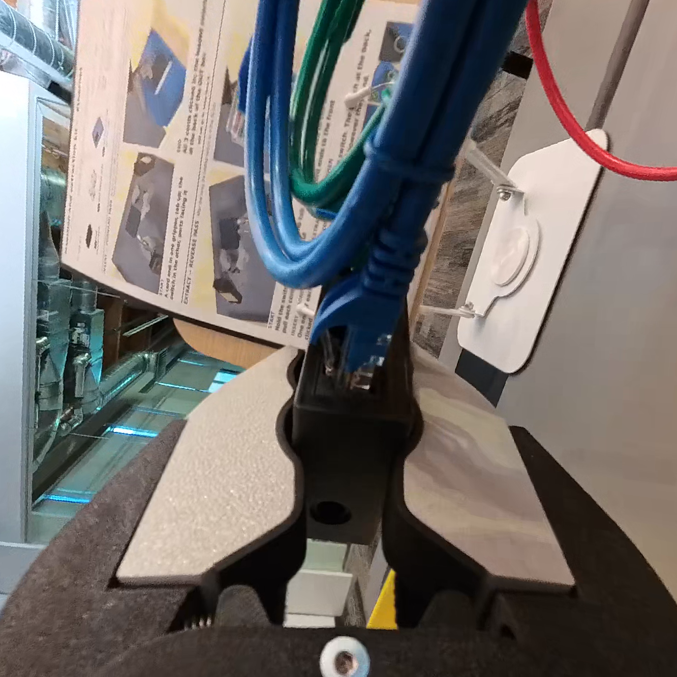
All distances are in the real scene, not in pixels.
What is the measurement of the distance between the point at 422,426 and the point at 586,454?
10.51 inches

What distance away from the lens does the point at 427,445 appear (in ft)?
0.279

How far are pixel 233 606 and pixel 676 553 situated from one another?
10.66 inches

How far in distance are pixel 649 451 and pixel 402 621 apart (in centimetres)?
19.6

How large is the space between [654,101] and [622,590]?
0.386m

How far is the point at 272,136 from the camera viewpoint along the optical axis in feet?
0.450

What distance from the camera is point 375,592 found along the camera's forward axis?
0.612 meters

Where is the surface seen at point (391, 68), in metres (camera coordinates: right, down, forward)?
(0.042, -0.207, 0.340)

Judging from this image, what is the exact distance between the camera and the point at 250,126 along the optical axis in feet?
0.442

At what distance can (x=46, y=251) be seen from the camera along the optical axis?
3.254 meters

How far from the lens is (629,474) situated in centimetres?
25.4

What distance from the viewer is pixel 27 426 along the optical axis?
2.689m

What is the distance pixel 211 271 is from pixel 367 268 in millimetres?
355

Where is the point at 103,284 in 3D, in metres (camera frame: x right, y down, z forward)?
(-0.257, -0.055, 0.465)

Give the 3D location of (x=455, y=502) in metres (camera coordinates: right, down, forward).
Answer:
(0.021, 0.030, 0.072)

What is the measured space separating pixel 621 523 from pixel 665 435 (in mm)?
63

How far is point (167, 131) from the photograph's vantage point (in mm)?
404

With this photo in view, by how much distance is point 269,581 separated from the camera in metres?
0.068
